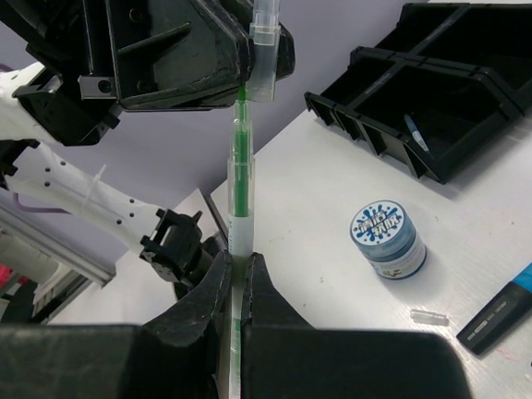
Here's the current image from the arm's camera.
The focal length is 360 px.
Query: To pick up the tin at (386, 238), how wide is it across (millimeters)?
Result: Somewhere near 62 mm.
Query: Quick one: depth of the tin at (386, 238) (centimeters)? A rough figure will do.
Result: Estimated at 37 cm.
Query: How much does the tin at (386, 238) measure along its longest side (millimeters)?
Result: Looks like 92 mm.
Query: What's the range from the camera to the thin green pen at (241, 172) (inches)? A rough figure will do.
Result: About 5 in from the camera.
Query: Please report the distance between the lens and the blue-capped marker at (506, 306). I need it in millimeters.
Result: Close to 320 mm.
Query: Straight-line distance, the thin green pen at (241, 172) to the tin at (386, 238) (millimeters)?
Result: roughly 288 mm
